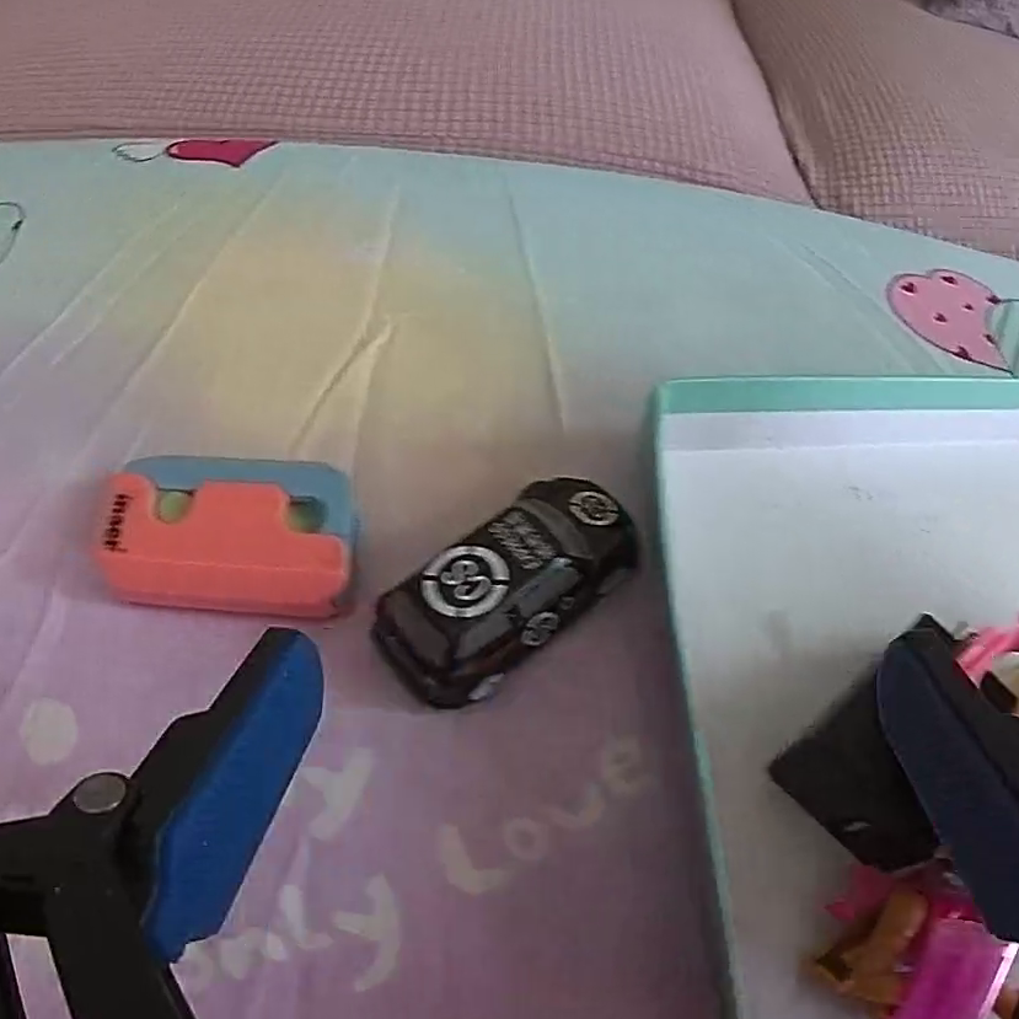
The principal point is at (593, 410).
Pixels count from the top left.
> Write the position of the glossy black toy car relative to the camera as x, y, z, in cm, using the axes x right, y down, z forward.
(-2.0, 3.5, 16.8)
